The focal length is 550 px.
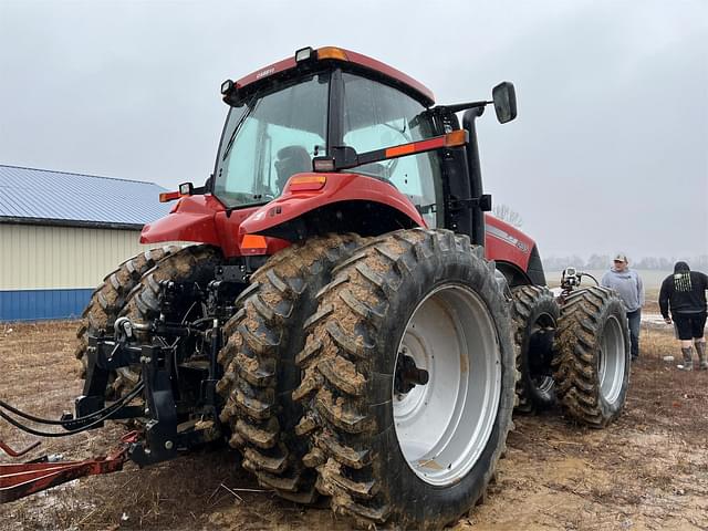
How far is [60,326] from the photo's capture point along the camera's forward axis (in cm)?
1360

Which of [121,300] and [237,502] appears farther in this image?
[121,300]

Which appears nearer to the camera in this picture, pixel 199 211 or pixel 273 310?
pixel 273 310

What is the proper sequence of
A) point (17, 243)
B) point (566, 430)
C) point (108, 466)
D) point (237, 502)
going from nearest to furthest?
1. point (108, 466)
2. point (237, 502)
3. point (566, 430)
4. point (17, 243)

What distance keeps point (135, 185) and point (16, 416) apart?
692 inches

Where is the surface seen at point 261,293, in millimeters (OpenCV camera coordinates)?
(-440, 134, 2623)

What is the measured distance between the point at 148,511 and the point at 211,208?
6.27 ft

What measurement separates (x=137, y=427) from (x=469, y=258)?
91.3 inches

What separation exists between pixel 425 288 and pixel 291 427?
935 millimetres

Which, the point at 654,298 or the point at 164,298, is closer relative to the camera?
the point at 164,298

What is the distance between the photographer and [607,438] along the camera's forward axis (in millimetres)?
4438

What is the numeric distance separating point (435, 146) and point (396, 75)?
100cm

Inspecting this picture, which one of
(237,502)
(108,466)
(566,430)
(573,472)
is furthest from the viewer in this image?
(566,430)

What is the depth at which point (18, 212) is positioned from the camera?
46.8 feet

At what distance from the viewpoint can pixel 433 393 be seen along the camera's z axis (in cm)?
343

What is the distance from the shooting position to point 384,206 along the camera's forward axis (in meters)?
3.17

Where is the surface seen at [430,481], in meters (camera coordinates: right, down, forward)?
(0.38, 1.07, 2.73)

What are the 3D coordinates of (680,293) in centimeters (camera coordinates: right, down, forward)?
(492, 42, 828)

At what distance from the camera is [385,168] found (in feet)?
11.8

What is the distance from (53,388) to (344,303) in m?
5.29

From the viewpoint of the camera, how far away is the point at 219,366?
2895 millimetres

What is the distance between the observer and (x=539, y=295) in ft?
16.4

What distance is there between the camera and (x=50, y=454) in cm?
396
